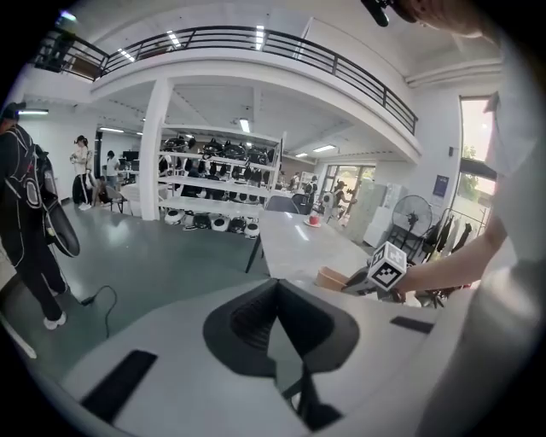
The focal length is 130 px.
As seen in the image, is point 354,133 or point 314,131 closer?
point 354,133

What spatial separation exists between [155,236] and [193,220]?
67.8 centimetres

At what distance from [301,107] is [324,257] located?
2.991 m

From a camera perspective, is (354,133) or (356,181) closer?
(354,133)

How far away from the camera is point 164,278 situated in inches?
38.96

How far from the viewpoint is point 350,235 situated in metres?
3.875

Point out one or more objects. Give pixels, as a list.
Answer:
- container (332, 277)

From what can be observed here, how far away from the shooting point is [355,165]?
411.5cm

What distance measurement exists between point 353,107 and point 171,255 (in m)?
3.390

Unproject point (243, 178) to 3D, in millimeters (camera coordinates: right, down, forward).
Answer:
(-615, -757, 2426)

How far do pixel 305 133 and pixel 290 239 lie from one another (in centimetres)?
395.1

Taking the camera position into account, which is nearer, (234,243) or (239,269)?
(239,269)

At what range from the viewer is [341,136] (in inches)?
114.57

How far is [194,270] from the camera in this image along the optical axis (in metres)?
1.238

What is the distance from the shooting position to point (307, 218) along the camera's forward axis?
1224 millimetres

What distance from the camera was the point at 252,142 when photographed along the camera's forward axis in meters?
2.078

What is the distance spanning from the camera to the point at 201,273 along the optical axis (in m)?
1.229

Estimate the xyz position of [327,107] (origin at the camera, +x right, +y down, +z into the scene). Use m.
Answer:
(0.825, -1.733, 1.590)
